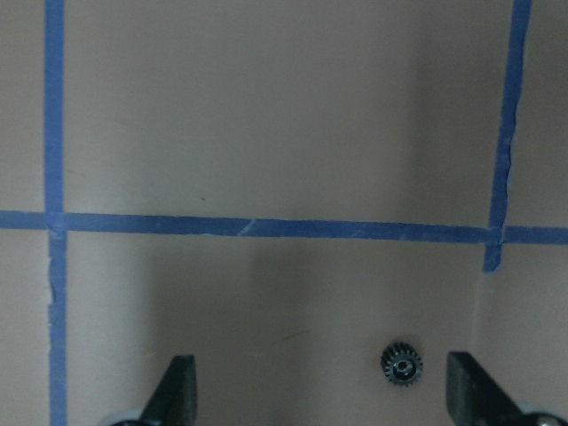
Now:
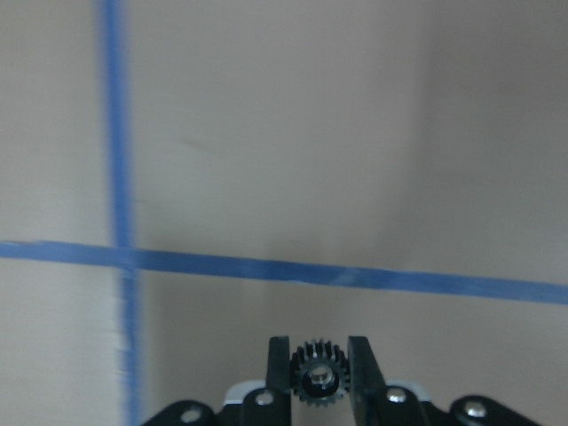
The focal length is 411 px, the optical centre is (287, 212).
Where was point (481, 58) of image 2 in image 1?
out of view
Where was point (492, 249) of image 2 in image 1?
out of view
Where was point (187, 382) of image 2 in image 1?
out of view
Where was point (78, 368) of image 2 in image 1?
out of view
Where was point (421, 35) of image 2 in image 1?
out of view
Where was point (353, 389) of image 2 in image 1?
on the gripper
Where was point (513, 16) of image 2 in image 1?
out of view
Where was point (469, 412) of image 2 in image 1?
on the gripper
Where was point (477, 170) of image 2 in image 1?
out of view
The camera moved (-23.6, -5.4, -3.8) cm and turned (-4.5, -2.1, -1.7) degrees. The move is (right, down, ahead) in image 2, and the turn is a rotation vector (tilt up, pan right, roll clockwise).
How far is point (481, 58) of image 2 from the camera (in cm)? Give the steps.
Match in image 1: out of view, so can't triangulate
Depth ~ 18.6 cm
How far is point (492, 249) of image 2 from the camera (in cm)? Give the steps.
Match in image 1: out of view, so can't triangulate
Depth ~ 20.8 cm
